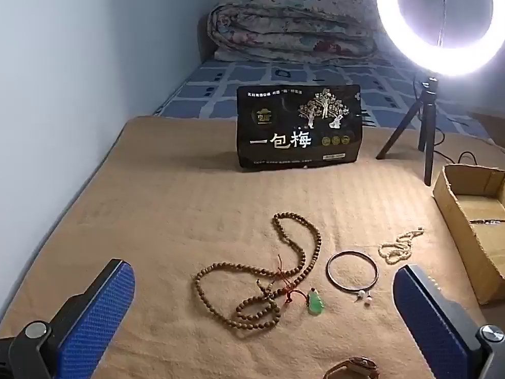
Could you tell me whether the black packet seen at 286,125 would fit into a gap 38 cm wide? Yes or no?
Yes.
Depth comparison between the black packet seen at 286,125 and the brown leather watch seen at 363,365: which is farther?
The black packet.
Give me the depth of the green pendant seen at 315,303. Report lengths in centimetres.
35.5 cm.
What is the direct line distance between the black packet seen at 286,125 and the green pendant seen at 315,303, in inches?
12.6 in.
